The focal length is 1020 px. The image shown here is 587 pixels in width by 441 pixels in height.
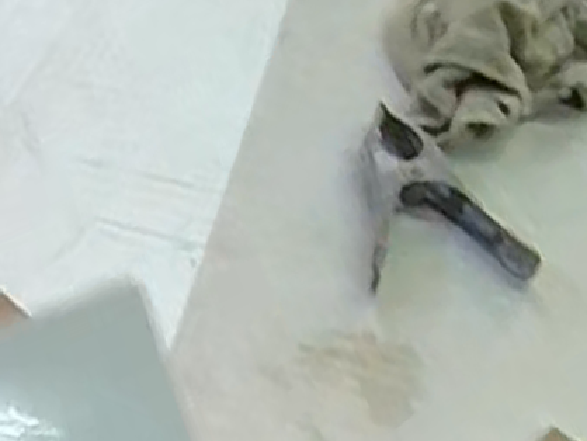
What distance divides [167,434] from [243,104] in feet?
1.625

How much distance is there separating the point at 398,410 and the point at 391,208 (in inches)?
6.11

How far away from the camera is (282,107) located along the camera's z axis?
0.784 metres

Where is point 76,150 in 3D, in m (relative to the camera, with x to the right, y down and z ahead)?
(-0.149, -0.048, 0.694)

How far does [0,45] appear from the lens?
79.3 centimetres

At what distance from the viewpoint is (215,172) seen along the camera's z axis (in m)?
0.714

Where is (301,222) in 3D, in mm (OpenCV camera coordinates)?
(5, 1, 692)

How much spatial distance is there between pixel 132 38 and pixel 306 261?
0.896 ft

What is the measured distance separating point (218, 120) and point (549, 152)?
0.818ft

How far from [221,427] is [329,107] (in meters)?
0.297

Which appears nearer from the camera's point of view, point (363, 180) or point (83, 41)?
point (363, 180)

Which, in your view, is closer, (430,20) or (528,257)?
(528,257)

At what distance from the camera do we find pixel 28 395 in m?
0.294

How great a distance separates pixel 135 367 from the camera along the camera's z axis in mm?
308

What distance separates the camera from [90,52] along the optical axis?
2.619 ft

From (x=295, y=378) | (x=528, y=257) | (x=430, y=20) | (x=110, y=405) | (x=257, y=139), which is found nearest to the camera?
(x=110, y=405)

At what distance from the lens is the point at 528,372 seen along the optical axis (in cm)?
62.7

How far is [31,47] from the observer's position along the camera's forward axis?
79.2 cm

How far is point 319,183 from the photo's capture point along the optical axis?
717 mm

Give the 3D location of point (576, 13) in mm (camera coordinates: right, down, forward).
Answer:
(228, -168, 845)

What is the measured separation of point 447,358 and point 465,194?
0.135m

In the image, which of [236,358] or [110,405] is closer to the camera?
[110,405]

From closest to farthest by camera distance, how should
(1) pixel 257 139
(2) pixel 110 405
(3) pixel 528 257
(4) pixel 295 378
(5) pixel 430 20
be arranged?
(2) pixel 110 405 < (4) pixel 295 378 < (3) pixel 528 257 < (1) pixel 257 139 < (5) pixel 430 20
